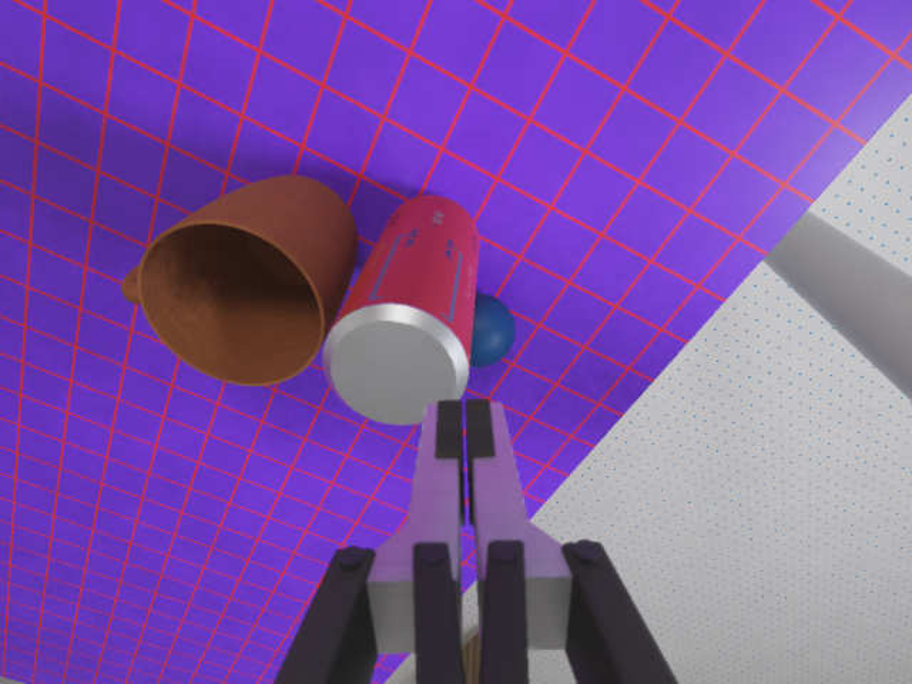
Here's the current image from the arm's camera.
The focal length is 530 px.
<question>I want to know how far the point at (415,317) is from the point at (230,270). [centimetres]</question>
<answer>Approximately 16.2 cm</answer>
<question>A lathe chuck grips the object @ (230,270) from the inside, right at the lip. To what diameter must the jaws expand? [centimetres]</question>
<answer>Approximately 7.7 cm</answer>
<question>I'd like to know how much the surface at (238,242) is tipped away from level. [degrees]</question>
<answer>Approximately 79°</answer>
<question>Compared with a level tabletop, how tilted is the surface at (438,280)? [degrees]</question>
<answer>Approximately 90°</answer>
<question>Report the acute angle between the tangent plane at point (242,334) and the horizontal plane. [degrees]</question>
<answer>Approximately 88°</answer>
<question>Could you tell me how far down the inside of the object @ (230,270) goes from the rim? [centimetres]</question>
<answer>Approximately 9.0 cm</answer>
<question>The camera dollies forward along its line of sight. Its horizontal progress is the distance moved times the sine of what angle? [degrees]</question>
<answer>Approximately 32°</answer>
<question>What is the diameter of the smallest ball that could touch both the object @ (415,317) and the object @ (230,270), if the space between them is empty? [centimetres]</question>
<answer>Approximately 1.0 cm</answer>
